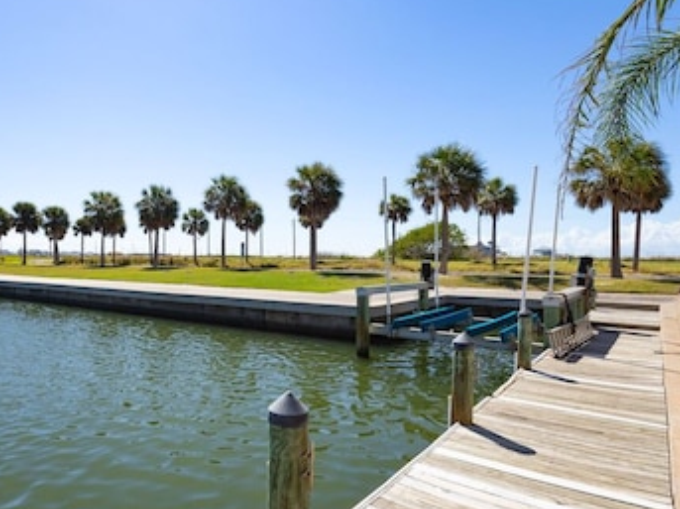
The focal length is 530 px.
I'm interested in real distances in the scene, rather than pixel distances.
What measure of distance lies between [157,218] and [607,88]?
58.6 metres

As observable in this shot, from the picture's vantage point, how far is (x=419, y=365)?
45.1ft

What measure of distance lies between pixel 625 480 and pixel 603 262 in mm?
58706

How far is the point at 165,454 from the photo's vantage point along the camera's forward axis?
711 cm

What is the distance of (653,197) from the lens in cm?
4389

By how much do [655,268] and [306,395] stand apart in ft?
157

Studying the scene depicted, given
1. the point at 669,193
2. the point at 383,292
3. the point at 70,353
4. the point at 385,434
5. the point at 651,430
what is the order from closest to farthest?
1. the point at 651,430
2. the point at 385,434
3. the point at 70,353
4. the point at 383,292
5. the point at 669,193

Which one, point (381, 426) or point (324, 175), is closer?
point (381, 426)

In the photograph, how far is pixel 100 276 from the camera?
1444 inches

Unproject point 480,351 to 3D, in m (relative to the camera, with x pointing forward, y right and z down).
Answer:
(15.83, 3.74, 2.75)

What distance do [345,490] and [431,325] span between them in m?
7.84

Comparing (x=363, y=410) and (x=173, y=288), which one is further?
(x=173, y=288)

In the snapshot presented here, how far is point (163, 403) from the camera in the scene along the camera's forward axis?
954 centimetres

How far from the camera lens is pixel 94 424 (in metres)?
8.09

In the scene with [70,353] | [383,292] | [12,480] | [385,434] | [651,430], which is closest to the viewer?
[12,480]

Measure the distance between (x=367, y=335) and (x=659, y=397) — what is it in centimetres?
666

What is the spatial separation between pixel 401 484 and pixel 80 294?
2347cm

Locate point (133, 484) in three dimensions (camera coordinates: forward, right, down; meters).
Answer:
(6.13, -2.59, 2.88)

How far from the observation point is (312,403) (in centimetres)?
997

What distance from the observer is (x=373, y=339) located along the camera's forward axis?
55.5 ft

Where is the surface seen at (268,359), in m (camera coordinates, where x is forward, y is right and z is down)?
(13.75, -1.98, 2.79)

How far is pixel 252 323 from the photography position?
1858 centimetres

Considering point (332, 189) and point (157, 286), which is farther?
point (332, 189)
